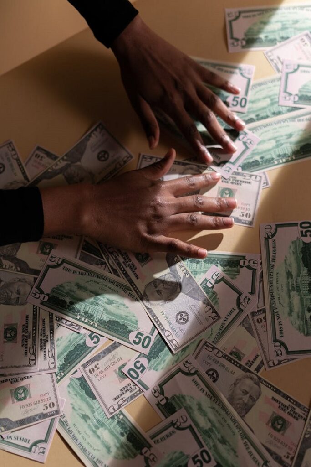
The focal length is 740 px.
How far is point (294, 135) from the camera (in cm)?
96.0
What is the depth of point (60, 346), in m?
0.862
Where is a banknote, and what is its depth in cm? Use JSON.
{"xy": [93, 302], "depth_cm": 88.0}
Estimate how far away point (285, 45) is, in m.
1.015
